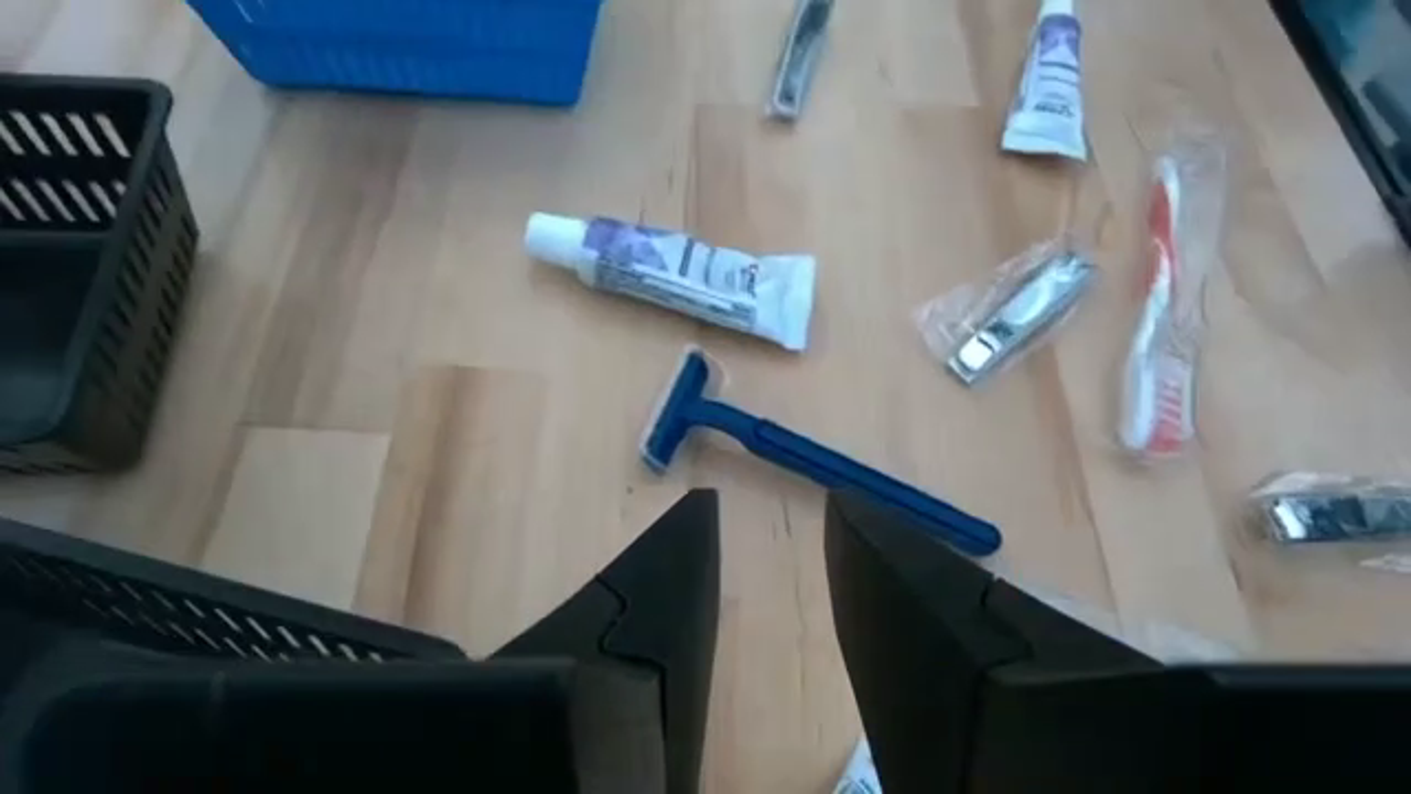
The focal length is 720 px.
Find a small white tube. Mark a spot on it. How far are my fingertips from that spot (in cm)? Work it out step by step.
Where the fingertips would meet: pixel (777, 528), depth: about 11.0 cm
Small white tube: pixel (737, 290), depth: about 24.7 cm
Forward = object depth - fingertip depth = 24.7 - 11.0 = 13.7 cm
Right of the fingertips: about -0.1 cm
Down from the fingertips: about -5.8 cm
Straight-line distance = sqrt(forward^2 + right^2 + down^2) = sqrt(13.7^2 + (-0.1)^2 + (-5.8)^2) = 14.9 cm
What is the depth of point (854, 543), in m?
0.089
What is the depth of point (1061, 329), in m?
0.277
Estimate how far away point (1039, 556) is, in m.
0.231
